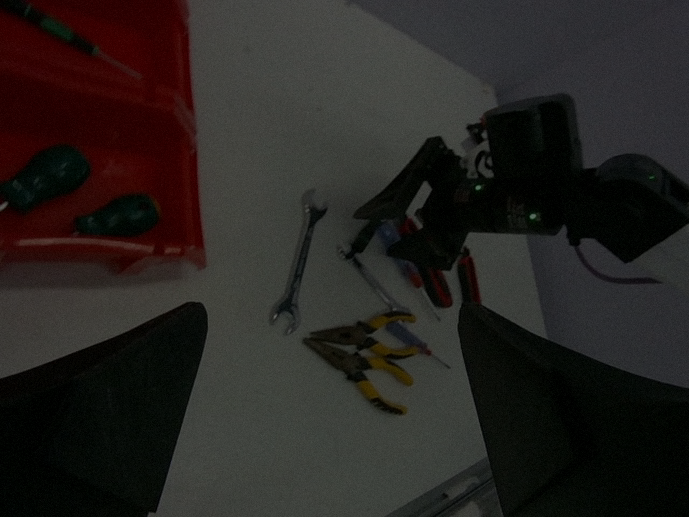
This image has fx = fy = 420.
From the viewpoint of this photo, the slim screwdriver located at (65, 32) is 33.9 cm away.
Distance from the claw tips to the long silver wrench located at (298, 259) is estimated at 31.0 cm.
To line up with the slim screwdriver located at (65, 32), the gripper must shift left.
